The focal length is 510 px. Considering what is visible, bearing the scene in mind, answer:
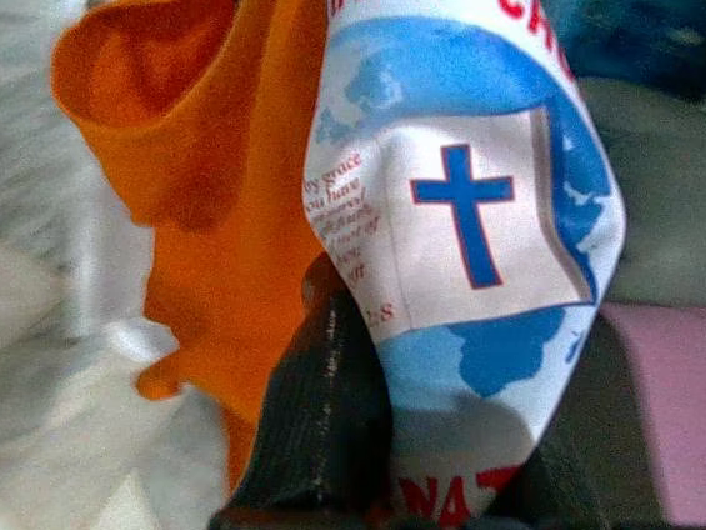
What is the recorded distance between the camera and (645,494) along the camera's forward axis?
1.615 ft

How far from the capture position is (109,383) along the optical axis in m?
0.82

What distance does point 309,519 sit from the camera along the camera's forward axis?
0.282ft

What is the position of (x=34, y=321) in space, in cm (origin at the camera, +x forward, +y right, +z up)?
(86.2, -54.7, -9.8)

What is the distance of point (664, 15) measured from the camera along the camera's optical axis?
0.85 meters

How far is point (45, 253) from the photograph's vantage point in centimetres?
94.5

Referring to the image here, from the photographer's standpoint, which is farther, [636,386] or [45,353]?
[45,353]

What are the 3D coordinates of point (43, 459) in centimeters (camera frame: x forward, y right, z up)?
(71.7, -44.2, -27.7)

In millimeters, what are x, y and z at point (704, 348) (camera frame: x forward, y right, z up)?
(562, 390, -92)

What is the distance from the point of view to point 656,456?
1.611ft

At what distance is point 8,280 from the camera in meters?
0.89

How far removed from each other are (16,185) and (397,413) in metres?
1.21

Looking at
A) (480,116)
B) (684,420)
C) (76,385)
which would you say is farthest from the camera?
(76,385)

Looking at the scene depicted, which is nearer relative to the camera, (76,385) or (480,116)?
(480,116)

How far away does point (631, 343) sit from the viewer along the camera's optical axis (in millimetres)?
536

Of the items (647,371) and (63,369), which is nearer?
(647,371)

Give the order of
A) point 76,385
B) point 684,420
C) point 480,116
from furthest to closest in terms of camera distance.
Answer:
point 76,385
point 684,420
point 480,116

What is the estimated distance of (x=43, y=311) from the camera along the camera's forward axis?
875mm

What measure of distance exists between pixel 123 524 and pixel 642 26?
1114 millimetres

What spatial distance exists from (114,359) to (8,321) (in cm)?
19.6

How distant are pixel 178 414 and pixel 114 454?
10.4 centimetres

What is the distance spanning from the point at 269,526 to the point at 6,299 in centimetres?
99.1

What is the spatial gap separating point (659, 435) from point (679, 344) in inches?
4.34
